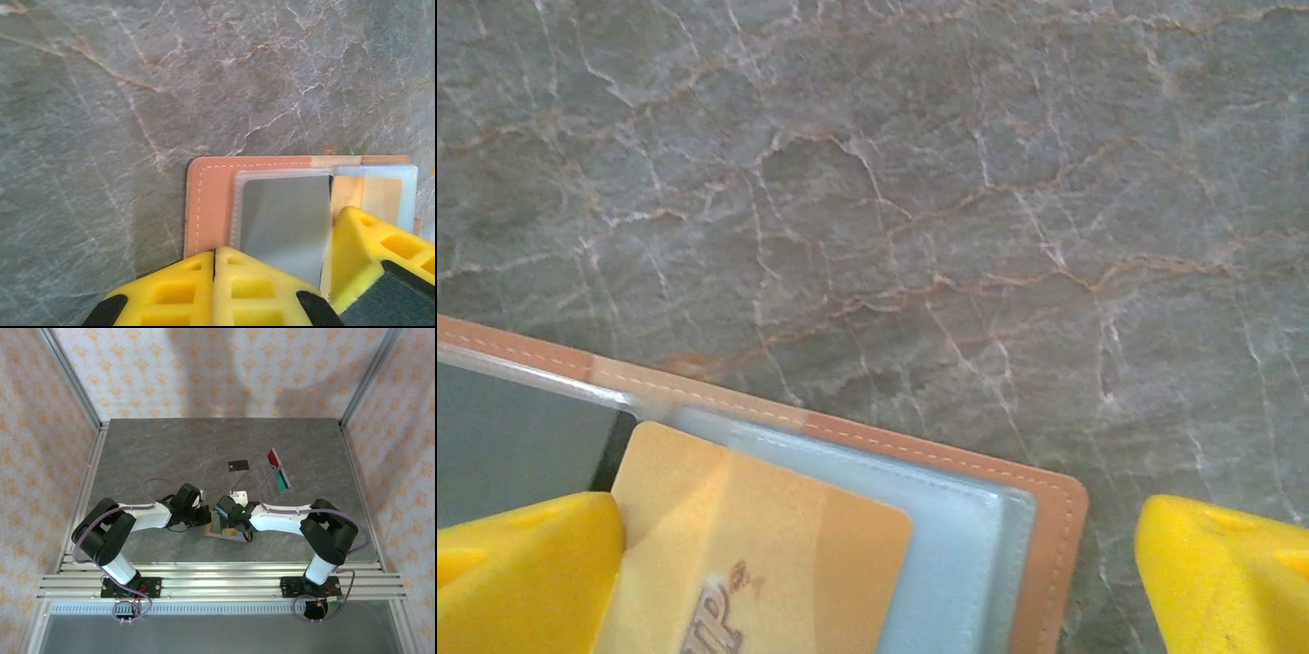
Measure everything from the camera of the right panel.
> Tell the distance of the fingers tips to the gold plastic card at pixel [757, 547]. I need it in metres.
0.024
